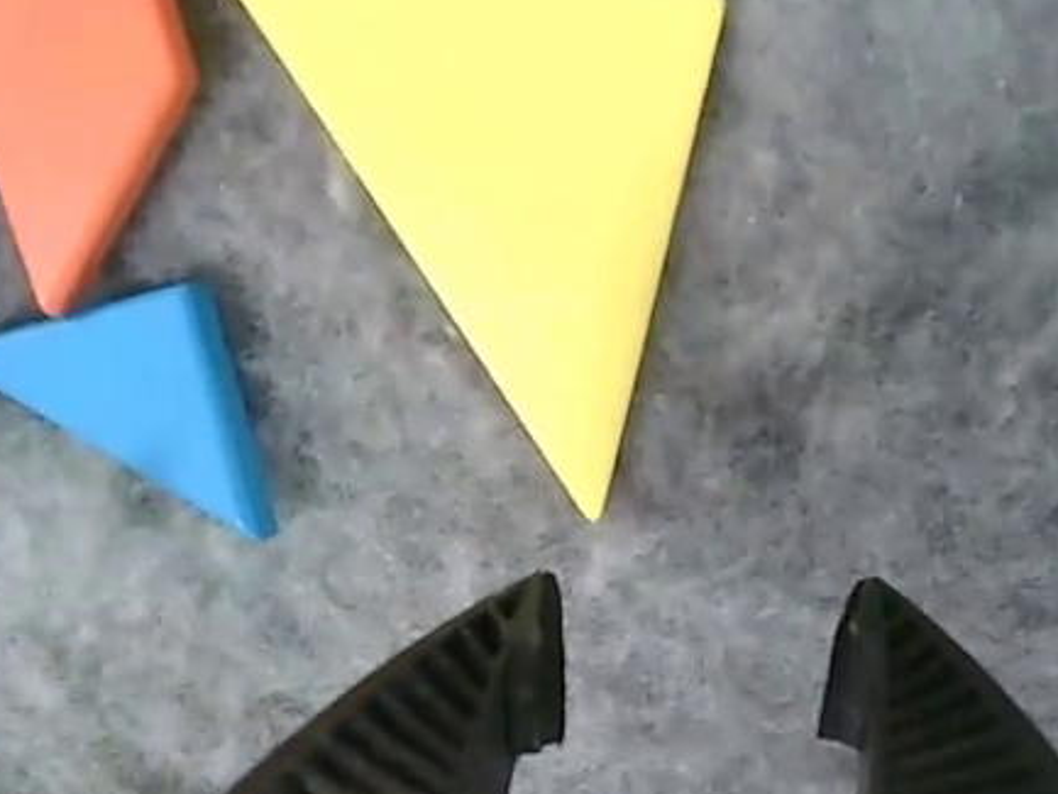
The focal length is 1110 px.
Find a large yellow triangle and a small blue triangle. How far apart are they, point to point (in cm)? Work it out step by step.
Large yellow triangle: pixel (509, 84), depth ≈ 14.1 cm
Small blue triangle: pixel (138, 377), depth ≈ 14.8 cm
Gap in the image plane ≈ 6.2 cm
Depth gap = 14.8 − 14.1 = 0.7 cm
Distance = √(gap in the image plane² + depth gap²) = √(6.2² + 0.7²) = 6.2 cm
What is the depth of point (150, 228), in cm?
15.2
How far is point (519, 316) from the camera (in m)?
0.148
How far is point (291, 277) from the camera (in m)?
0.153
